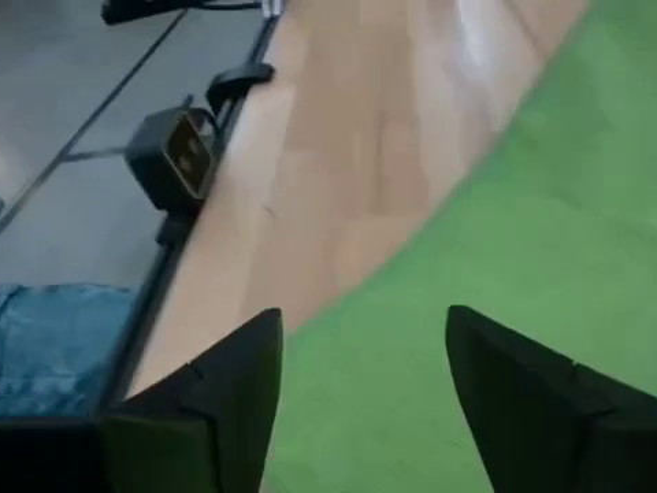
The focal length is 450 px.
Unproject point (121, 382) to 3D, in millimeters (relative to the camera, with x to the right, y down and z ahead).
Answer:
(-96, 63, 202)

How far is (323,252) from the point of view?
0.768 ft

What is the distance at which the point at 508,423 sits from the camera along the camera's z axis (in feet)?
0.255

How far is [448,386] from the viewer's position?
0.171 m

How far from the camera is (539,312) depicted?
185 mm

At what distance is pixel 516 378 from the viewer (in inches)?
2.95

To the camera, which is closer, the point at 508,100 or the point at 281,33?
the point at 508,100

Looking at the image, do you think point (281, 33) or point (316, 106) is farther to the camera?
point (281, 33)

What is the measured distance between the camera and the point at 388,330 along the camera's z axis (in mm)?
194

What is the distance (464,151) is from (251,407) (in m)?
0.230

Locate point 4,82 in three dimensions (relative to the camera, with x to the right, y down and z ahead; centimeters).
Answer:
(-236.7, -119.5, 317.9)

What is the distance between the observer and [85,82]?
284.9cm

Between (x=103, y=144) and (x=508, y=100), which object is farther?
(x=103, y=144)

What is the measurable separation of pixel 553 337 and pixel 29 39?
4.688m

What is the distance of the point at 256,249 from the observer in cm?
24.6

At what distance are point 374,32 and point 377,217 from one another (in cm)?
25.3

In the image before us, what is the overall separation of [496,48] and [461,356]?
323mm

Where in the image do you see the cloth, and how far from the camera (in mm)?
(538,206), 226 mm
